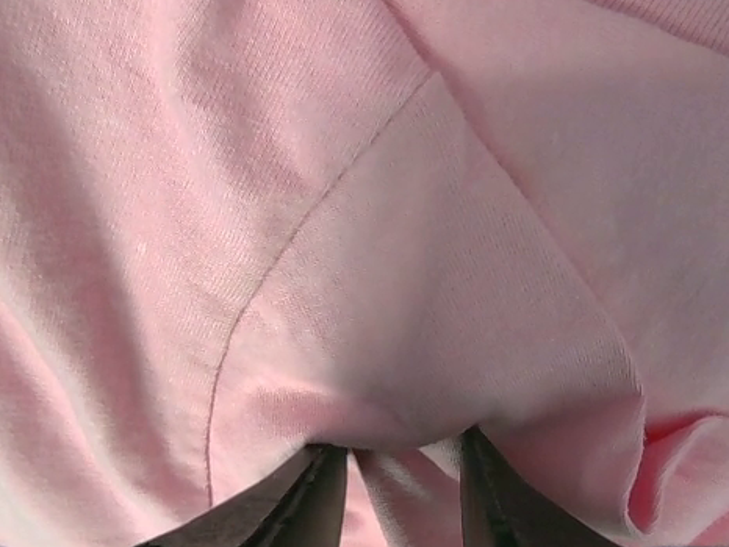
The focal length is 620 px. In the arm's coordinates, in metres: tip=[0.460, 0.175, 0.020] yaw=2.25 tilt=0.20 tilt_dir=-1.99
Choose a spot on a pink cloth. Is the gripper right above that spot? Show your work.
Pink cloth: pixel (230, 227)
Spot straight below the gripper: (400, 440)
Gap right in the image ≈ -0.026 m
Gap up in the image ≈ 0.061 m
Image right, in the arm's axes = (cos(yaw), sin(yaw)) = (cos(2.25), sin(2.25)) = (-0.628, 0.778)
Image up, in the arm's axes = (-sin(yaw), cos(yaw)) = (-0.778, -0.628)
Move = gap right × image right + gap up × image up = -0.026 × (-0.628, 0.778) + 0.061 × (-0.778, -0.628) = (-0.031, -0.059) m
New position = tip + move = (0.460, 0.175) + (-0.031, -0.059) = (0.429, 0.116) m
Length of the move = √((-0.031)² + (-0.059)²) = 0.067 m
Lined up (within 0.02 m)? 0.067 ≥ 0.02, so no
